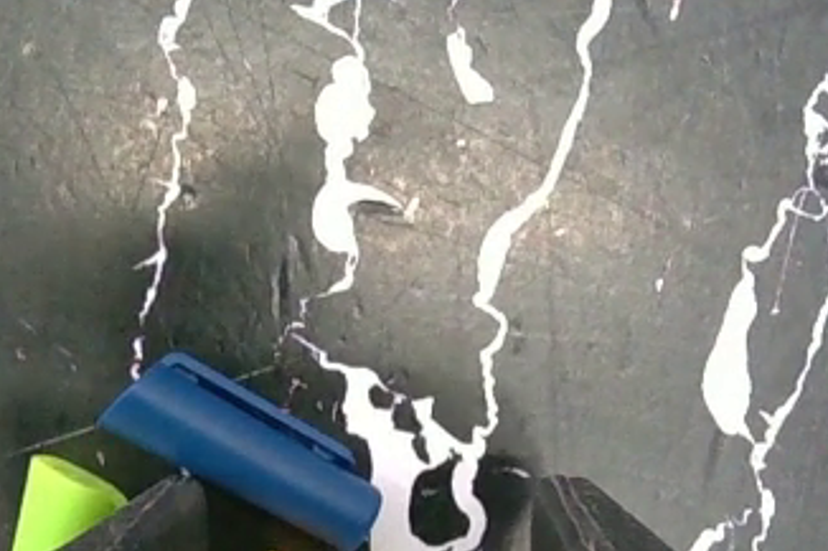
Tell me: right or left, which way does the lime green cap located at 67,498 have to move to be centred across the width of the photo?
(A) right
(B) left
Answer:
(A)
width of the blue cap located at 184,412 more than 1 inch?
(A) Yes
(B) No
Answer:
(B)
